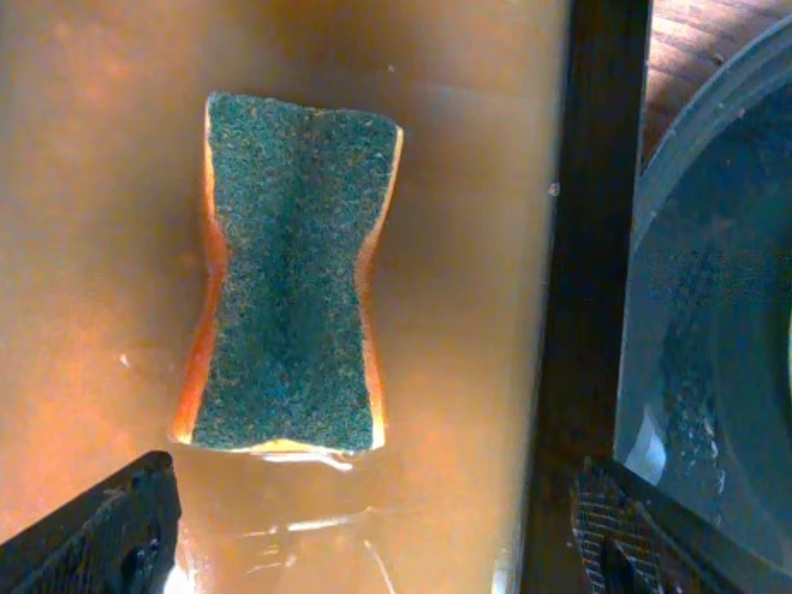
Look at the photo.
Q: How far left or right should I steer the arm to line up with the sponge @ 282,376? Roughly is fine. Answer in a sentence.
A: The horizontal offset in the image from the tool tip to the sponge @ 282,376 is 2 cm left.
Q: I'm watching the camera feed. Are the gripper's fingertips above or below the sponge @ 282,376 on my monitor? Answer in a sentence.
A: The gripper's fingertips appear below the sponge @ 282,376 in the photo.
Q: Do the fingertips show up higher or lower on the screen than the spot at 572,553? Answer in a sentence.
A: The fingertips are higher in the image.
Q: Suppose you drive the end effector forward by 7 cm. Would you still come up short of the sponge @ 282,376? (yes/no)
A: No
